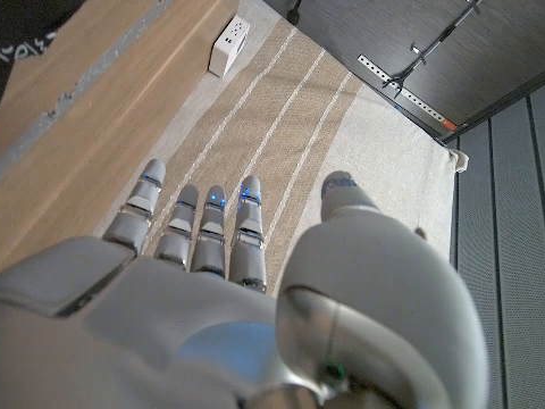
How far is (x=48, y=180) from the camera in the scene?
257 millimetres

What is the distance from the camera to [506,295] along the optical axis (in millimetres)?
1294

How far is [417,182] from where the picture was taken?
0.828 meters

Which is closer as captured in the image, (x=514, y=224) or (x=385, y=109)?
(x=385, y=109)

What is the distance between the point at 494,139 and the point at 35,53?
7.181 ft

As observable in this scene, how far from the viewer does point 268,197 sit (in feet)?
1.967

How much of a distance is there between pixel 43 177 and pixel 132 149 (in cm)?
19.5

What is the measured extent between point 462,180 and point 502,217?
0.354 m

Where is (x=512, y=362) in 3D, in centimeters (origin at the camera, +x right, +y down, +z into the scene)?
(99.6, 61.8, 116.9)

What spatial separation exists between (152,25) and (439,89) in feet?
6.720

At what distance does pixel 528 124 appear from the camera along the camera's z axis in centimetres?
161.5

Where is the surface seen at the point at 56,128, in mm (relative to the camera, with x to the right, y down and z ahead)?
(-222, -72, 236)

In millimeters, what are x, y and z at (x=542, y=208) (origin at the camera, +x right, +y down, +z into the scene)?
(1267, 22, 1363)

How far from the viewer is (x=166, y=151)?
21.30 inches

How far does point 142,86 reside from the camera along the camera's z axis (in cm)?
37.2

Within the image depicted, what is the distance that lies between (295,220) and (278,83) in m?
0.393

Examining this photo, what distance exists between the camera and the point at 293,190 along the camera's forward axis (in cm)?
63.5

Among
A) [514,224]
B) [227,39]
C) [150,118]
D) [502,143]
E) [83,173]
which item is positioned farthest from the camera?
[502,143]

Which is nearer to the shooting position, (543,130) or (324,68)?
(324,68)

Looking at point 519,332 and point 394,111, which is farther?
point 519,332

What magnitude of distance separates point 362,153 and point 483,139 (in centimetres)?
149.5

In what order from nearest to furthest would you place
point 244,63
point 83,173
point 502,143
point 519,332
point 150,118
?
point 83,173
point 150,118
point 244,63
point 519,332
point 502,143

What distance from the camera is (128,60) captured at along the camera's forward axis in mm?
307
